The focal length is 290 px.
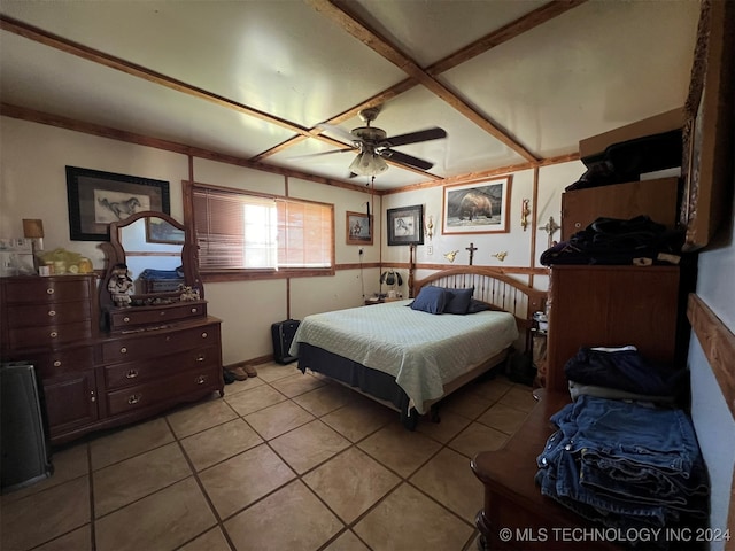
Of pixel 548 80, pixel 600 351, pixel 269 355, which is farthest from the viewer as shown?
pixel 269 355

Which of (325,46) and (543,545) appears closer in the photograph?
(543,545)

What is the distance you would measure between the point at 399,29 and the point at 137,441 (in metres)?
3.25

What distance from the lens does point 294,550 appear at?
141 cm

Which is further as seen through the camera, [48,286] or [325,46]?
[48,286]

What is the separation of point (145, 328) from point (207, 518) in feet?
5.55

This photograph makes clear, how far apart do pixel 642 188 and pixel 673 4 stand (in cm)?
76

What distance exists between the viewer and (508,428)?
2430mm

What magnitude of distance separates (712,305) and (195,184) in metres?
3.85

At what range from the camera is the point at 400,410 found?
2316mm

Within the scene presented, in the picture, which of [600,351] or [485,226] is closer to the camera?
[600,351]

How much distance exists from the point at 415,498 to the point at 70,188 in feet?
11.8

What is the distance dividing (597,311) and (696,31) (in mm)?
1379

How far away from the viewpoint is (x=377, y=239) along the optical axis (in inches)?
207

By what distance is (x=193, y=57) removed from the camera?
163 cm

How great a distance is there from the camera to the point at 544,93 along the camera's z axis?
1.95 metres

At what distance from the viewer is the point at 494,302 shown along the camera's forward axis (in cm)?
389

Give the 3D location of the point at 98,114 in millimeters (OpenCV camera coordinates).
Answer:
(-2179, -1306, 2342)

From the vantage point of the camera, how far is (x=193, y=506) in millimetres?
1649

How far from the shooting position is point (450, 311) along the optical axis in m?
3.63

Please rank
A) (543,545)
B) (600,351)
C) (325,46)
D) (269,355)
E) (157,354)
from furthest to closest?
(269,355), (157,354), (325,46), (600,351), (543,545)

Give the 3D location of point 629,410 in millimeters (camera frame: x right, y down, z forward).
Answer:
(938, 482, 1034)

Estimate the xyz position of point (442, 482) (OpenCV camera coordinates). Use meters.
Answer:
(0.48, 1.32, 1.84)
